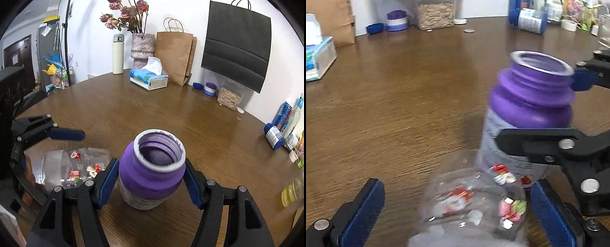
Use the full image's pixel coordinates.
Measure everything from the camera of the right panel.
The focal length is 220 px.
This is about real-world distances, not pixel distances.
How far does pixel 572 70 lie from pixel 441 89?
19.2cm

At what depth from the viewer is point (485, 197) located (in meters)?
0.10

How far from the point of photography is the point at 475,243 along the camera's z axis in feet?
0.26

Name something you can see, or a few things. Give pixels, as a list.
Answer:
- clear plastic cup (469, 236)

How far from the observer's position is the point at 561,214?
0.08 metres

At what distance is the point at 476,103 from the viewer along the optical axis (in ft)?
0.86

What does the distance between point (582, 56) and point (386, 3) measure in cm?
52.3

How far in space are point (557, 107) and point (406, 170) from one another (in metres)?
0.14

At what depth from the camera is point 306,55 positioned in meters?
0.29

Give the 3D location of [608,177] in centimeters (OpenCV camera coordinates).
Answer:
(6.0, 2.2, 6.8)

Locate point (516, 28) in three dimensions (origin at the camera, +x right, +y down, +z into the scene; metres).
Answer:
(0.162, -0.263, 0.539)

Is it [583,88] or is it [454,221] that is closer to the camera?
[454,221]

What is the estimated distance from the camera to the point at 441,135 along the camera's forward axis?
22.2 cm

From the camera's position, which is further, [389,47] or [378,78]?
[389,47]

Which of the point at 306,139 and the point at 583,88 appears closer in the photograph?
the point at 583,88

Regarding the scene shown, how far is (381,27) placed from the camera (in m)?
0.52

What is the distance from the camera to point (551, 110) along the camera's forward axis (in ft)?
0.40

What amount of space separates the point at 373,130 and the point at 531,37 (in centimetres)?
43.8
